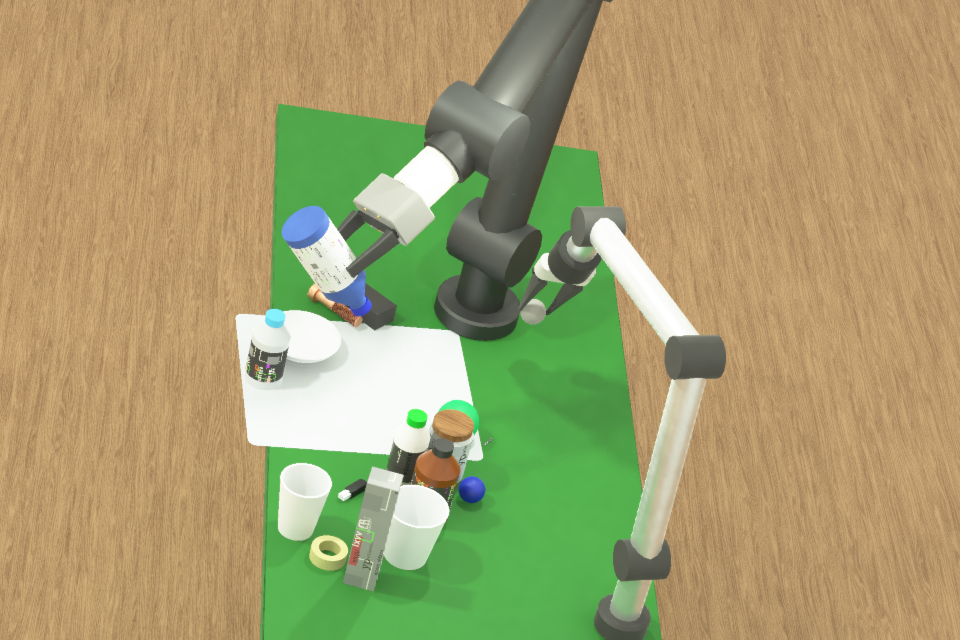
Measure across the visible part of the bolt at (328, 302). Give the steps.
True size ≈ 10.3 cm
Opposite edges: (309, 289), (359, 324)
Size in the image = √((359 − 309)² + (324 − 289)²) = 61 px
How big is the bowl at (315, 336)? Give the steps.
True size ≈ 7.8 cm
Opposite edges: (291, 336), (340, 336)
Size in the image = 340 − 291 = 49 px
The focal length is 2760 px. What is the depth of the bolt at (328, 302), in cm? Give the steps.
Depth = focal length × true size / size in the image = 2760 × 10.3 / 61 = 466.0 cm
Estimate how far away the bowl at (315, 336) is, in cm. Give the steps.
Depth = focal length × true size / size in the image = 2760 × 7.8 / 49 = 439.3 cm
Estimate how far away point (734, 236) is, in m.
6.290
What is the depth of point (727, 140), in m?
6.607
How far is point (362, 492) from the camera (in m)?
4.079
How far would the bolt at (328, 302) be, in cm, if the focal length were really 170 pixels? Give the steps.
Depth = focal length × true size / size in the image = 170 × 10.3 / 61 = 28.7 cm
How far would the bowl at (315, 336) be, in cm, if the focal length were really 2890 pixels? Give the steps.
Depth = focal length × true size / size in the image = 2890 × 7.8 / 49 = 460.0 cm
